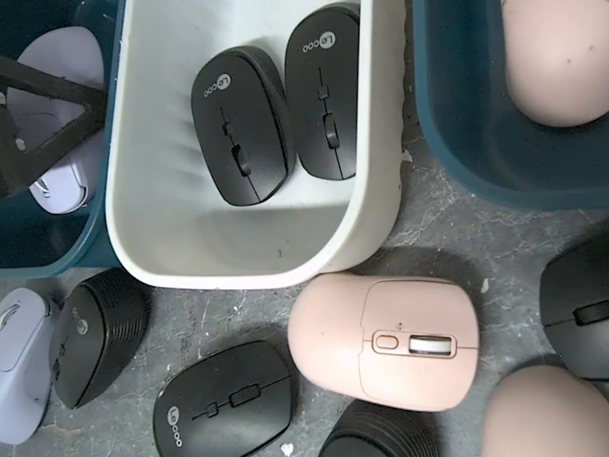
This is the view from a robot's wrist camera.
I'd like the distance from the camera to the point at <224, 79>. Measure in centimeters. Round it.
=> approximately 29 centimeters
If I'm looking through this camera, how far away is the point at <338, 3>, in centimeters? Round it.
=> approximately 26 centimeters
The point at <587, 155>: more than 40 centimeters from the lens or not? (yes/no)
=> no
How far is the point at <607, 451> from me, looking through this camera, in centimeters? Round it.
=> approximately 16 centimeters
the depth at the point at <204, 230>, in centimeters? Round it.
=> approximately 31 centimeters
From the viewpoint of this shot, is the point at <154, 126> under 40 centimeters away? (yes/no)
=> yes
